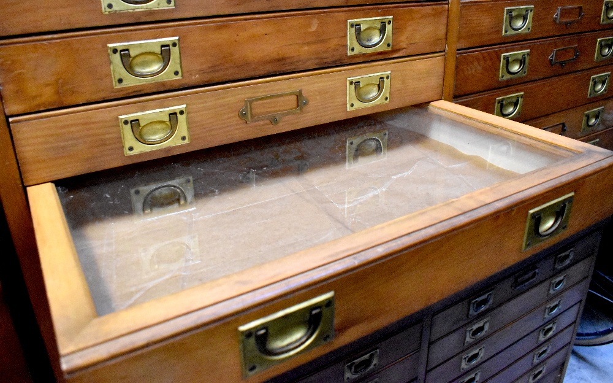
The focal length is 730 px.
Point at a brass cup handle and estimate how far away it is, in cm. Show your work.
Location: (292, 344)
Opposite edges: (258, 350), (320, 323)
Size in the image = √((320 − 258)² + (350 − 323)²) = 68 px
Real size ≈ 6.0 cm
Distance from the camera = focal length × real size / size in the image = 730 × 6.0 / 68 = 64.4 cm
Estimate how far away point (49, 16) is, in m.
0.735
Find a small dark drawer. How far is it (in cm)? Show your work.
Location: (511, 286)
Opposite edges: (431, 331), (599, 237)
Size in the image = √((599 − 431)² + (331 − 237)²) = 193 px
Real size ≈ 22.3 cm
Distance from the camera = focal length × real size / size in the image = 730 × 22.3 / 193 = 84.3 cm
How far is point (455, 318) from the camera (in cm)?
81.1
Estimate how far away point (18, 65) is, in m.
0.737
